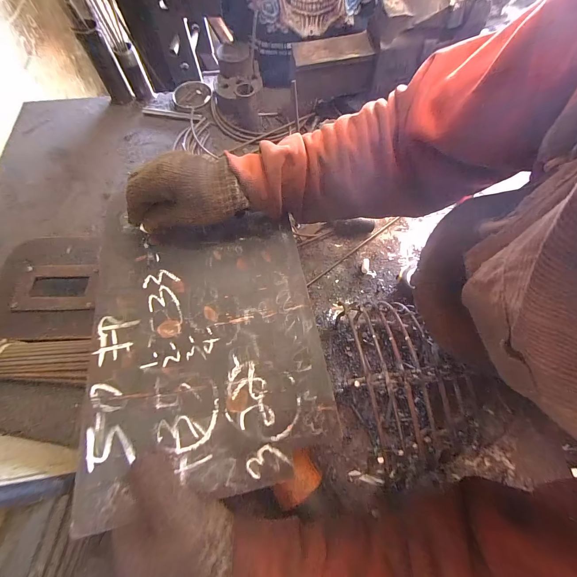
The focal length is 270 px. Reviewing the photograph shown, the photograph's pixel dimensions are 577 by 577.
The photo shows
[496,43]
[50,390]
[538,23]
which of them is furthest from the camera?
[50,390]

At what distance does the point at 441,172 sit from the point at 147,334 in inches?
15.28

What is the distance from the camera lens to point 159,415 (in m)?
0.285

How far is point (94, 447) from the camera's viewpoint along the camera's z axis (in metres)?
0.260

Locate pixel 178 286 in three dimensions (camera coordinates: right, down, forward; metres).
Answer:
(-0.141, -0.003, 0.353)

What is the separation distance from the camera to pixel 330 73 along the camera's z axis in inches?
20.26

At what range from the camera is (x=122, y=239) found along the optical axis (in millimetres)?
373

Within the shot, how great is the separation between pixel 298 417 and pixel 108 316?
24.6 cm

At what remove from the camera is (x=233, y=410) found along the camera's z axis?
11.71 inches

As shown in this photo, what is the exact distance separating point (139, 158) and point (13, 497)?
0.581 metres

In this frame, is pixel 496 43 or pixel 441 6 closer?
pixel 496 43

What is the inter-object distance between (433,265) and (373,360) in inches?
7.22

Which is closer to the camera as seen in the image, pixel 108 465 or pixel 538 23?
pixel 538 23

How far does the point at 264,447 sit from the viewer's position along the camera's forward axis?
11.26 inches

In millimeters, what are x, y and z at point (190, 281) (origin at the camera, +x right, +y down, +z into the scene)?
(-129, -10, 359)

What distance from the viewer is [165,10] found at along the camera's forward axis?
36.92 inches

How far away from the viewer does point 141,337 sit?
317 mm

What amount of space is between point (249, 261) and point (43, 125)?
2.021 ft

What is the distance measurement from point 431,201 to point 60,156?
717mm

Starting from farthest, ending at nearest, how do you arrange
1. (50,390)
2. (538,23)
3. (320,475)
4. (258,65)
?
1. (258,65)
2. (50,390)
3. (320,475)
4. (538,23)

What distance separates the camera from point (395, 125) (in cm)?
29.7

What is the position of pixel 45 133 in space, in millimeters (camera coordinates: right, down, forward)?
(-524, -335, 592)

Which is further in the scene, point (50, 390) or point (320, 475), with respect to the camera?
point (50, 390)
